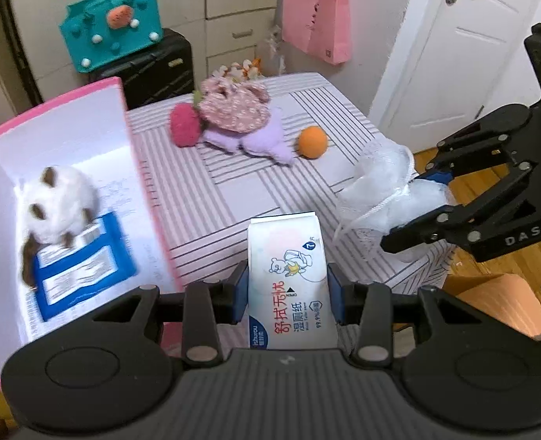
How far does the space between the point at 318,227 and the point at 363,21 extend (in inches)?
34.74

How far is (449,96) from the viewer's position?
1.025m

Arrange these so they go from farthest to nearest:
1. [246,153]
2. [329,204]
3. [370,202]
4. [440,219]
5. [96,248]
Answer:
1. [246,153]
2. [329,204]
3. [96,248]
4. [370,202]
5. [440,219]

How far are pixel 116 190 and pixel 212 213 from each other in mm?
128

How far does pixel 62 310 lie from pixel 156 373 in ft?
0.864

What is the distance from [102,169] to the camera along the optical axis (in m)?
0.335

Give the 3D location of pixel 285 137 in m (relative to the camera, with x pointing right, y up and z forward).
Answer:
(0.020, 0.115, 0.398)

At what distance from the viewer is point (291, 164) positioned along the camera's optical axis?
371 millimetres

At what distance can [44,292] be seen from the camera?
228 millimetres

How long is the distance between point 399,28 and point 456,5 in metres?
0.264

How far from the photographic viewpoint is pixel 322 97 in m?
0.462

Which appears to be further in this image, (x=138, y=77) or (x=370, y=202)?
(x=138, y=77)

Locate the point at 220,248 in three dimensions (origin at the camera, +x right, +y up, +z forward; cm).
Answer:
(-5.2, -3.0, 30.2)

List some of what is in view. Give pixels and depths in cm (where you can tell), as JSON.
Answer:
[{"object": "striped bench", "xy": [243, 194], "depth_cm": 34.1}, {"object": "orange ball", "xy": [312, 142], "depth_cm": 35.8}, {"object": "wet-wipe pack", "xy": [290, 284], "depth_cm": 14.6}, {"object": "pink box", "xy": [126, 116]}]

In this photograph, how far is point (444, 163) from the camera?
0.647 ft

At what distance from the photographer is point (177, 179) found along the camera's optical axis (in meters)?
0.344

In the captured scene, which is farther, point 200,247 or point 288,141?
point 288,141

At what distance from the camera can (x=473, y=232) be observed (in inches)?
5.08
